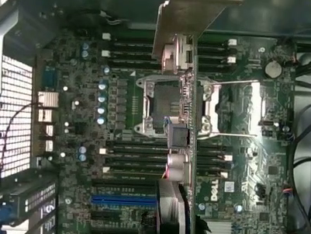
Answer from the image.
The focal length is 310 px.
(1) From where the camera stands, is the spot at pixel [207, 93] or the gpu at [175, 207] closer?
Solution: the gpu at [175, 207]
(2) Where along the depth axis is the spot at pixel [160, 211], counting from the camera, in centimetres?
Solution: 12.9 cm
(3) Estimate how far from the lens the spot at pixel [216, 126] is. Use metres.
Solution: 0.362 m
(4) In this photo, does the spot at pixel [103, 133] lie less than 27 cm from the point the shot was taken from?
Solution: nope
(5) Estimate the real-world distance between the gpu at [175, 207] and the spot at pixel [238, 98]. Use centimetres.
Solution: 26.9 cm
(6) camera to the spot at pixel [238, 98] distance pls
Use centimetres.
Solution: 37.3 cm
